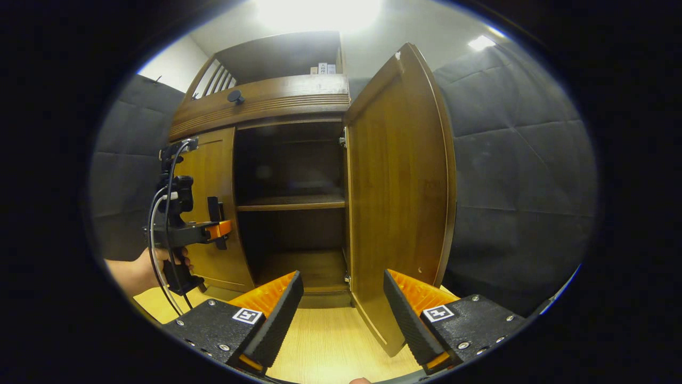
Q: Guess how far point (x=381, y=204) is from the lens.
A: 245 millimeters
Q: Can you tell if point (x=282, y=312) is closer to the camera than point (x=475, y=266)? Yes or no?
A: yes
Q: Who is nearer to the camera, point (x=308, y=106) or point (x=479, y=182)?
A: point (x=308, y=106)
